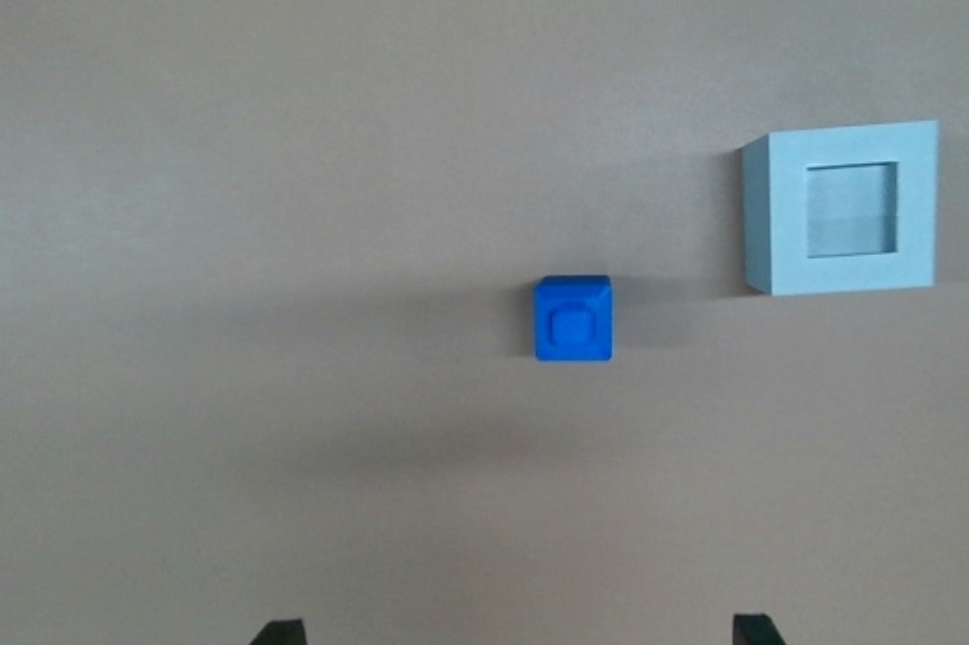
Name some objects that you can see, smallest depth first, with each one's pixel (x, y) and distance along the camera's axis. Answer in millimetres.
- blue block: [849, 209]; 407 mm
- blue block: [573, 315]; 412 mm

